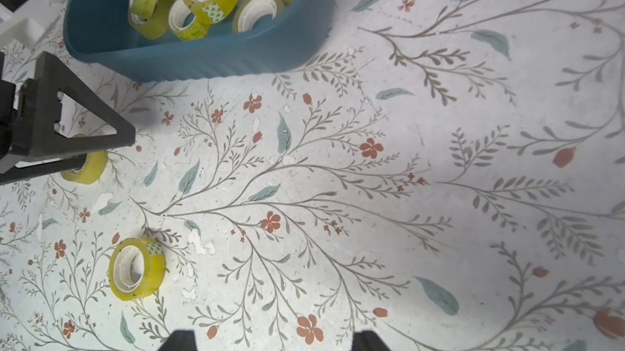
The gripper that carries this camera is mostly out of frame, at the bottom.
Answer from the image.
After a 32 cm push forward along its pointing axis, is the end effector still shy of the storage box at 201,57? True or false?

false

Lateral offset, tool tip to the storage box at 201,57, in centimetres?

That's 5.3 cm to the left.

